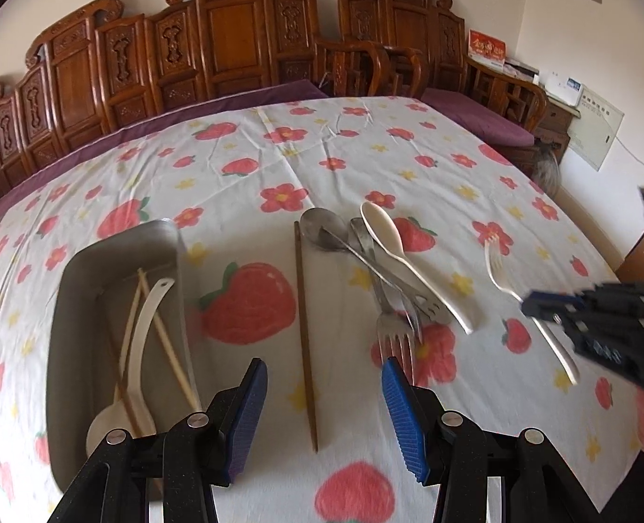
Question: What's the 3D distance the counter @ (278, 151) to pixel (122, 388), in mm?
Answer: 352 mm

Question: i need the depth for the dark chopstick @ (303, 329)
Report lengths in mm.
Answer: 210 mm

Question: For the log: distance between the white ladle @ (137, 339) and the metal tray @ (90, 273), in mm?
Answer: 97 mm

